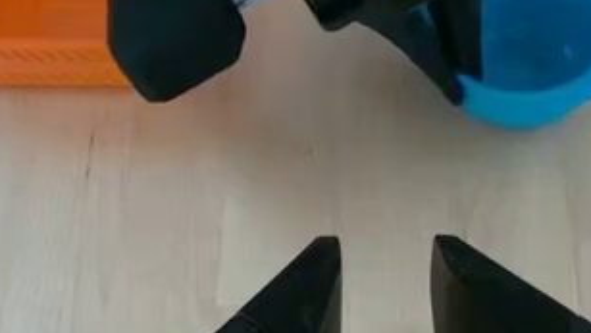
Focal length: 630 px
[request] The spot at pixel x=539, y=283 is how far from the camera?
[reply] ~23 cm
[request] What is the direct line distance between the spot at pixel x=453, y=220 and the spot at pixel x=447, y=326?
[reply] ~16 cm
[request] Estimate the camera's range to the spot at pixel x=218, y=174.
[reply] ~28 cm
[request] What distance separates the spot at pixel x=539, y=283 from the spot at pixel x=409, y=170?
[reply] ~7 cm
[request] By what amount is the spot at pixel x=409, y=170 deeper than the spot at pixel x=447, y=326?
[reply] ~17 cm
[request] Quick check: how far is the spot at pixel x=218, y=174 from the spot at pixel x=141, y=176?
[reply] ~4 cm
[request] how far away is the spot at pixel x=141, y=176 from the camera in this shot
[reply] ~28 cm
